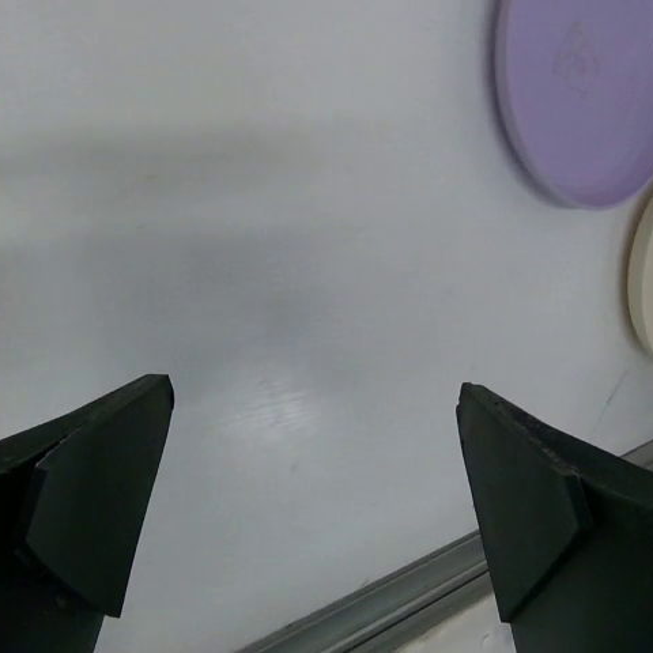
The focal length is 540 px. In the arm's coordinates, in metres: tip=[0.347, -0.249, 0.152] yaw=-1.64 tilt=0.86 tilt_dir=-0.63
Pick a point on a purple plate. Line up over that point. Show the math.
Purple plate: at (593, 74)
Spot straight below the gripper: (176, 321)
Offset right in the image ≈ 0.300 m
Offset up in the image ≈ 0.156 m
Image right, in the arm's axes = (cos(yaw), sin(yaw)) = (cos(-1.64), sin(-1.64)) = (-0.069, -0.998)
Image up, in the arm's axes = (-sin(yaw), cos(yaw)) = (0.998, -0.069)
Move = offset right * image right + offset up * image up = 0.300 * (-0.069, -0.998) + 0.156 * (0.998, -0.069) = (0.135, -0.310) m
Goal = tip + move = (0.347, -0.249) + (0.135, -0.310) = (0.482, -0.559) m
Length of the move = sqrt(0.135^2 + (-0.310)^2) = 0.338 m
Lined up already (within 0.02 m)? 0.338 >= 0.02, so no
